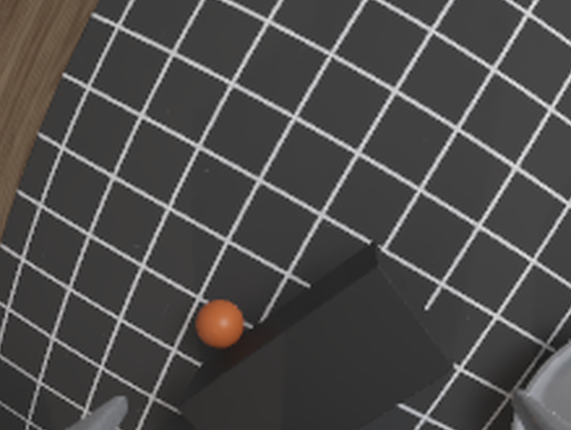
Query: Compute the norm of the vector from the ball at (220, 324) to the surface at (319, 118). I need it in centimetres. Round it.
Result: 12
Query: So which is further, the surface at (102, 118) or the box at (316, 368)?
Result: surface at (102, 118)
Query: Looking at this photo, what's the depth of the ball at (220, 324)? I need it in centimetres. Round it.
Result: 27
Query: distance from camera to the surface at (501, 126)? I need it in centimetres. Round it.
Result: 26
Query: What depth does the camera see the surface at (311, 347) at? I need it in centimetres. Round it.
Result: 24
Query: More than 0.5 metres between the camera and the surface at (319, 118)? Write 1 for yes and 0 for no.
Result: 0
